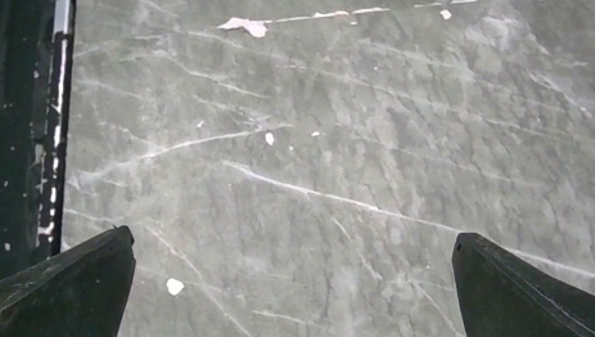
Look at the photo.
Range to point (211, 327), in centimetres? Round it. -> ~32 cm
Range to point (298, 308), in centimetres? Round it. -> ~32 cm
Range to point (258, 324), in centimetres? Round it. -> ~32 cm
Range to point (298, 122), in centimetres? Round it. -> ~35 cm
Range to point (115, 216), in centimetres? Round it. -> ~35 cm
